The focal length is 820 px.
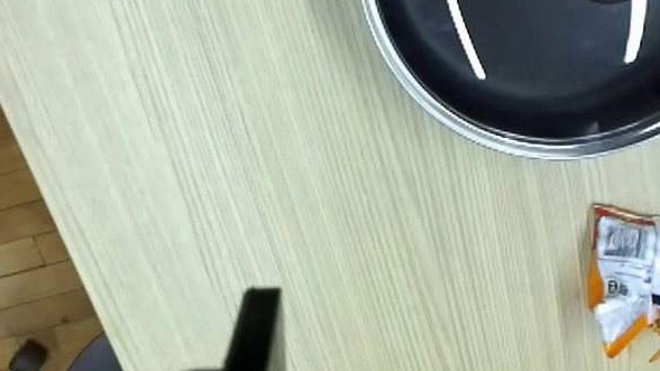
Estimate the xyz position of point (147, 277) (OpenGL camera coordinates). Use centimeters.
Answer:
(-14.2, -7.2, -63.8)

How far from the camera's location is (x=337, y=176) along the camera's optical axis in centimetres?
61.2

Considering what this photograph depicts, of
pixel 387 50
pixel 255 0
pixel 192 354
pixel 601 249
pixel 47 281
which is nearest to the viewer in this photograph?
pixel 387 50

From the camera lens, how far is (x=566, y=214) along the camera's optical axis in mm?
629

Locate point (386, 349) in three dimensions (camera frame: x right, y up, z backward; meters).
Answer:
(0.047, -0.135, -0.668)

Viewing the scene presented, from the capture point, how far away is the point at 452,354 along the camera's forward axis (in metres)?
0.67

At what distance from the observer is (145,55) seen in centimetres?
57.6

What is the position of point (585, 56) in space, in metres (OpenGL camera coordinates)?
(0.180, 0.091, -0.579)

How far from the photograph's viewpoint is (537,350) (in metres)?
0.67

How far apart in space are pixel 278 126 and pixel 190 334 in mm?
190

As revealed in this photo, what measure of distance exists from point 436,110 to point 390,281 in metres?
0.17

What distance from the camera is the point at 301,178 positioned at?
24.09 inches

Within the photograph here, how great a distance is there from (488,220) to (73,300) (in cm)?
103.2

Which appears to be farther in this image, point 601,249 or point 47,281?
point 47,281

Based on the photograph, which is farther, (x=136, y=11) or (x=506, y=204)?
(x=506, y=204)

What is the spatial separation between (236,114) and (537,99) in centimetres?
21.6

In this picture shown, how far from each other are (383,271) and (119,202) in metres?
0.21

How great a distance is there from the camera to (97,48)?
0.57 m

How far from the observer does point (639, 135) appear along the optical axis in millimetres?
545

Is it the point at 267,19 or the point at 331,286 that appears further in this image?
the point at 331,286

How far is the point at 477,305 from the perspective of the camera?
655 millimetres

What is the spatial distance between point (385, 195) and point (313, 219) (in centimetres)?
5.8

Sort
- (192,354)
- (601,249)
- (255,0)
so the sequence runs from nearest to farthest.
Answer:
(255,0) → (601,249) → (192,354)
